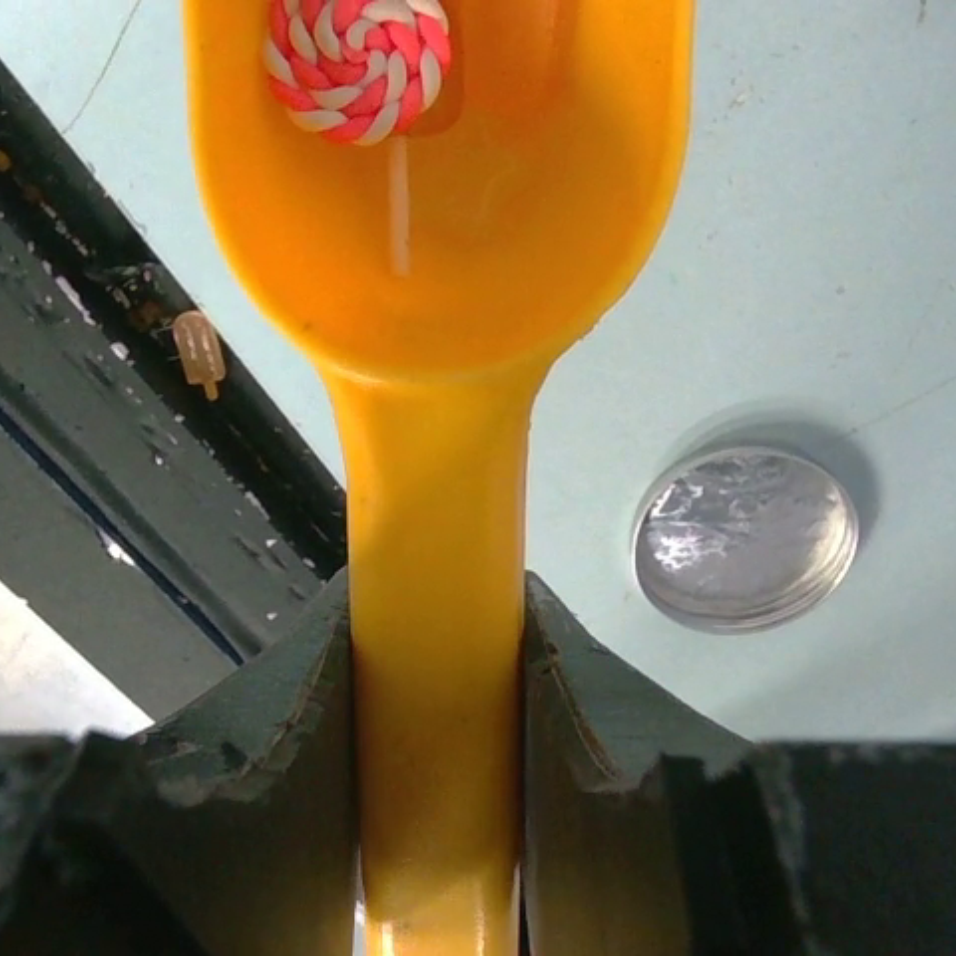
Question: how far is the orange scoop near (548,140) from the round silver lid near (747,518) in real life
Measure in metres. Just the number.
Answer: 0.269

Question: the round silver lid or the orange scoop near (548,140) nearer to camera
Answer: orange scoop

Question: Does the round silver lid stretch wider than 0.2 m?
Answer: nope

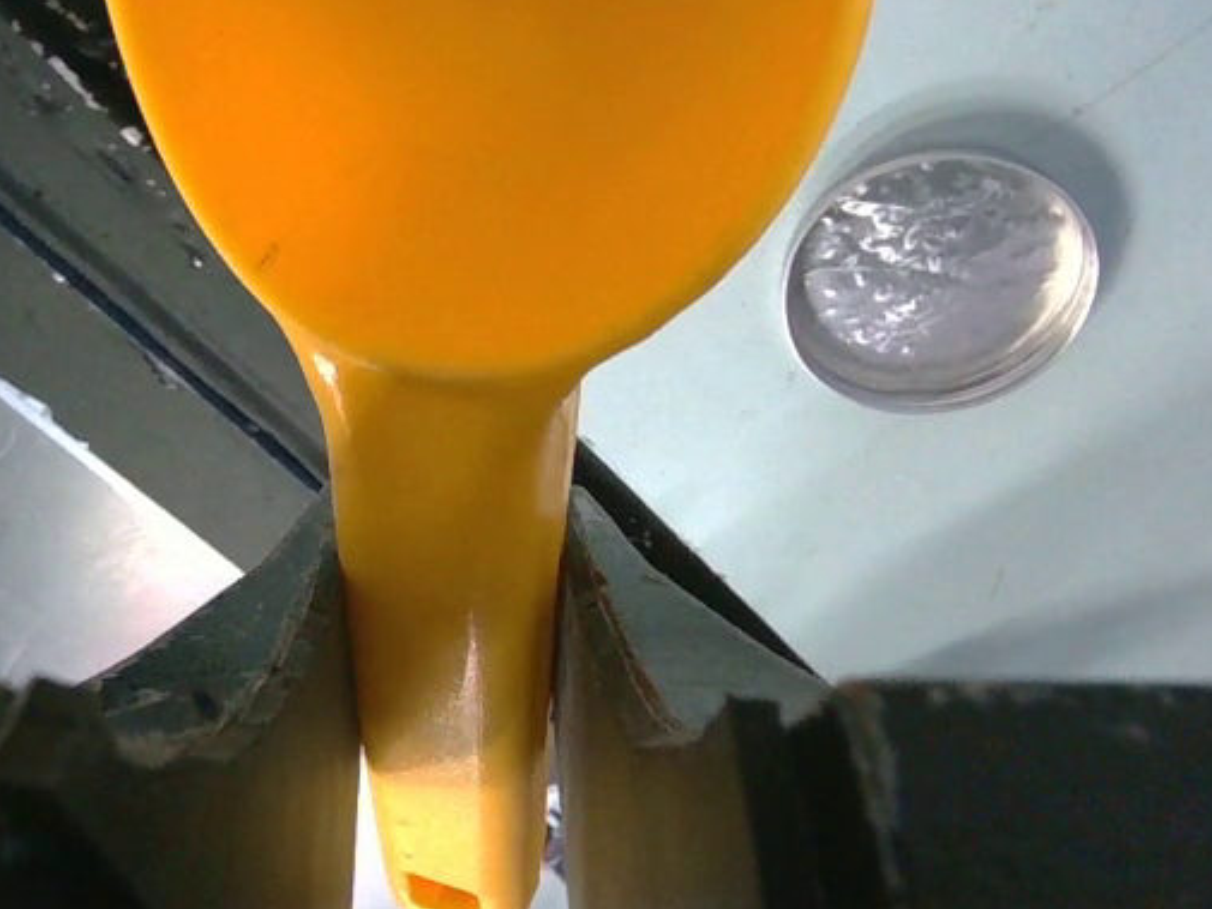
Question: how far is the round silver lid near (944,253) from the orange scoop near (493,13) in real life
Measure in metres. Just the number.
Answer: 0.269

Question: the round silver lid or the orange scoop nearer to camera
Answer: orange scoop

